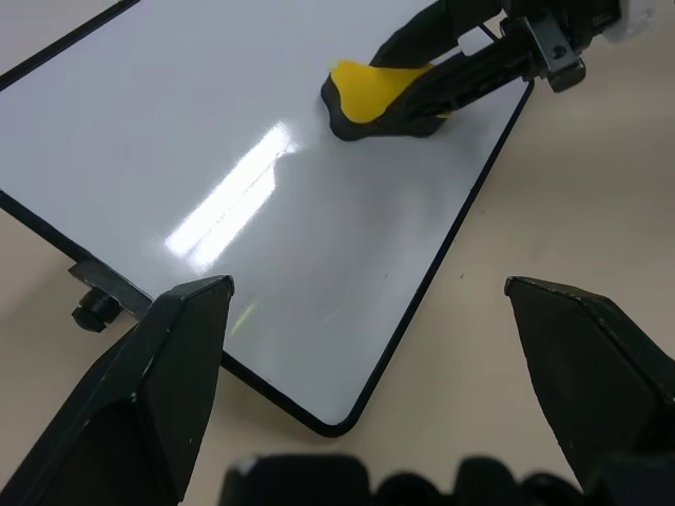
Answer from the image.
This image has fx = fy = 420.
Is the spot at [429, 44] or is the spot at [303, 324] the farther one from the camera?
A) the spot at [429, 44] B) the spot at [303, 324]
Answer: A
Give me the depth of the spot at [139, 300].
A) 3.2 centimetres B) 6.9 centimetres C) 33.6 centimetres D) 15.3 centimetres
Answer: D
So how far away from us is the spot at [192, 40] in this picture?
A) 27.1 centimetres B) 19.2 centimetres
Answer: B
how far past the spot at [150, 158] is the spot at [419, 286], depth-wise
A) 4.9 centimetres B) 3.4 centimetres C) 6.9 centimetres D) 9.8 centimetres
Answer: B
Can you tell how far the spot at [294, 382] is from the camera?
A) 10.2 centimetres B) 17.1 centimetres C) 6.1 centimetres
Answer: B
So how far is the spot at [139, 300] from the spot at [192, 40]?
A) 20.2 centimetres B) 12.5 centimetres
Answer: B
